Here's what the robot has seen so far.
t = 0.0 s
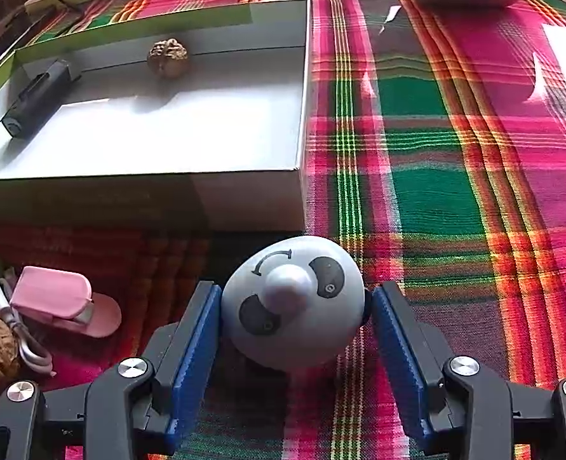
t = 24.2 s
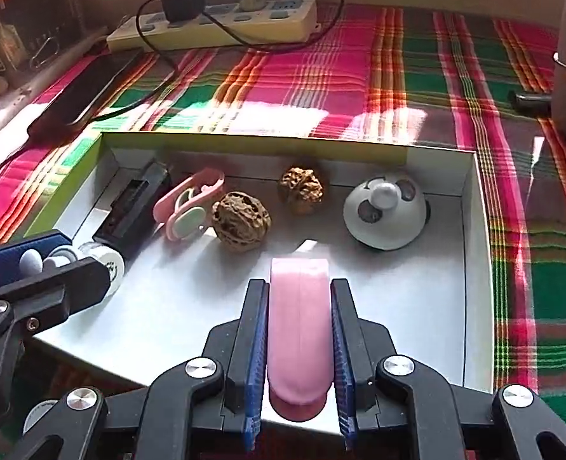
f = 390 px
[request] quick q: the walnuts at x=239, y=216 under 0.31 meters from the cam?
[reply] Yes
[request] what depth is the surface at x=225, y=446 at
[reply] 0.070 meters
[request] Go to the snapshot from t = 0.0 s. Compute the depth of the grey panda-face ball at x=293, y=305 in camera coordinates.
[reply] 0.111 meters
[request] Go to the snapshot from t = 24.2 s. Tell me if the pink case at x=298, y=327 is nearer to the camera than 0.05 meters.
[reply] No
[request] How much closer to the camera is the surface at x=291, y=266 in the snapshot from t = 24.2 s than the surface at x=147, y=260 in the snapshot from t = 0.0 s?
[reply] 0.040 meters
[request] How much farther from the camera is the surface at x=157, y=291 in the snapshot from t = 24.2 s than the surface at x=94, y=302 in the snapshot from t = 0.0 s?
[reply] 0.065 meters
